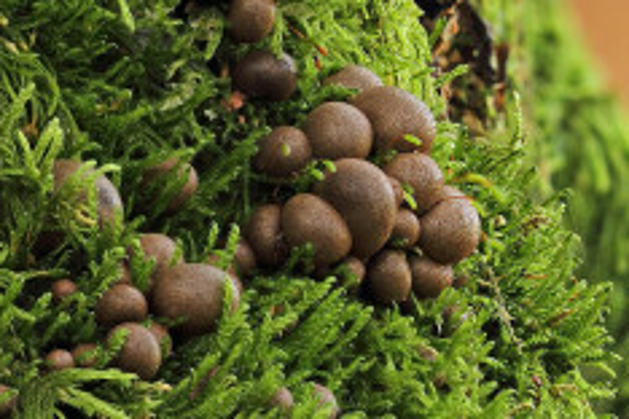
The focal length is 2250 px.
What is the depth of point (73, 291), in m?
0.227
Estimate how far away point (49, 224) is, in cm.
23.0
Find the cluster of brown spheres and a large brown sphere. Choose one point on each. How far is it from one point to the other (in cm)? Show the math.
Cluster of brown spheres: at (366, 194), depth: about 23.6 cm
Large brown sphere: at (361, 202), depth: about 23.6 cm
Difference across the image: about 0.1 cm
Depth difference = 23.6 - 23.6 = 0.0 cm
Total distance = sqrt(difference across the image^2 + depth difference^2) = sqrt(0.1^2 + 0.0^2) = 0.1 cm
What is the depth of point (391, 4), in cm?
27.2
